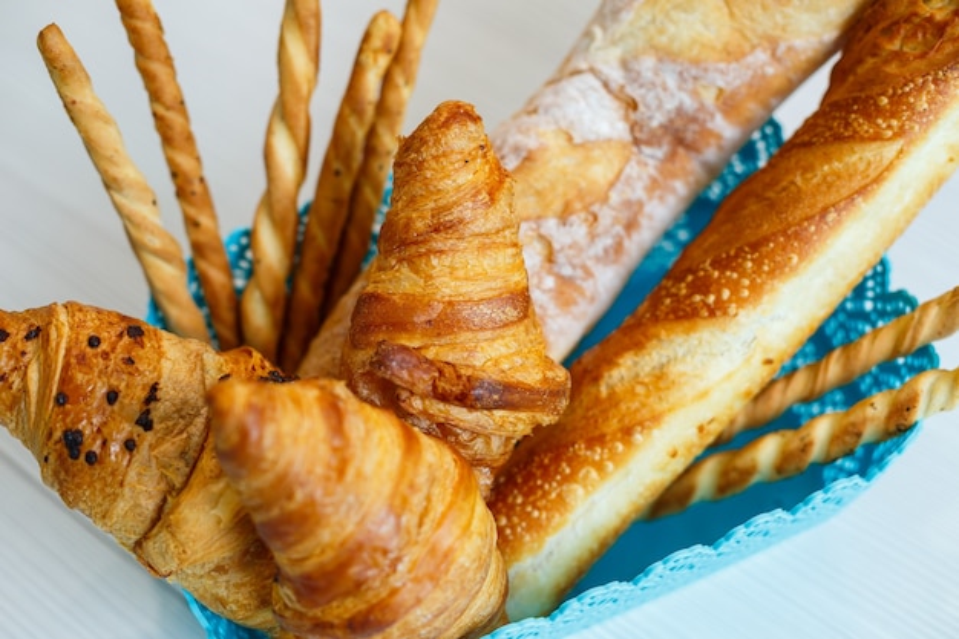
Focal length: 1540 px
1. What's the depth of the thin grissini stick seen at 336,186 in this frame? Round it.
52 cm
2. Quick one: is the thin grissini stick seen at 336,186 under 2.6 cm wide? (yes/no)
yes
